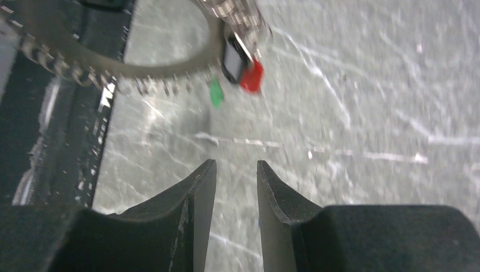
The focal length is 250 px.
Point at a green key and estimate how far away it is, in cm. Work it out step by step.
Location: (217, 97)
Endpoints: (213, 78), (219, 107)
Apparent size = sqrt((219 - 213)**2 + (107 - 78)**2) = 30 px
Actual size ~ 4.0 cm
Depth = focal length * actual size / apparent size = 250 * 4.0 / 30 = 33.3 cm
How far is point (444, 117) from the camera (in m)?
0.37
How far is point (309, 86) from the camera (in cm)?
34.5
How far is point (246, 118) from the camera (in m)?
0.32
